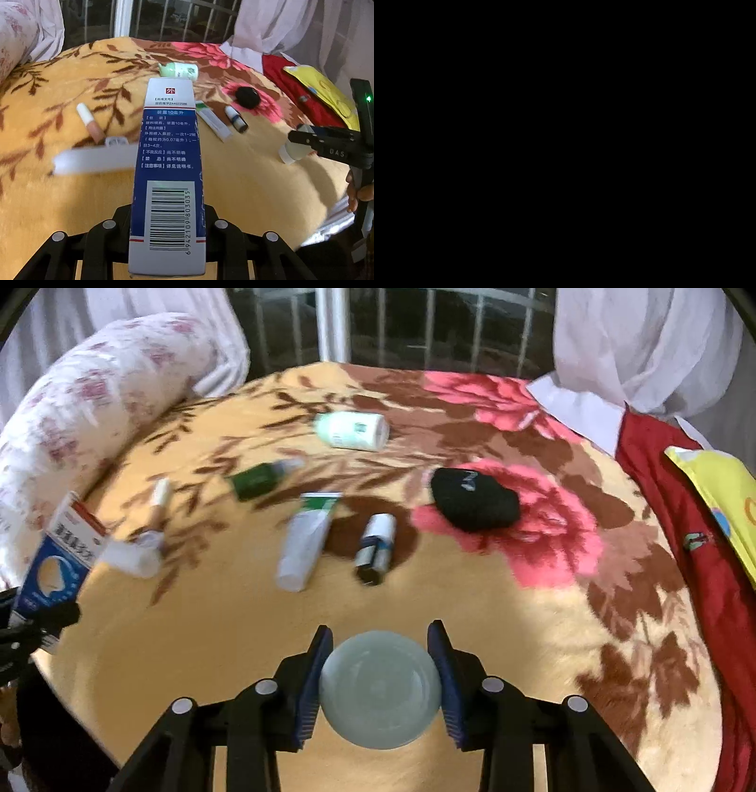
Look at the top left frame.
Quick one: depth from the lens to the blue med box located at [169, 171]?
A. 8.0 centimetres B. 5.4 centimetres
A
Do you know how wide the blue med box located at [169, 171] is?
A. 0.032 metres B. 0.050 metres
A
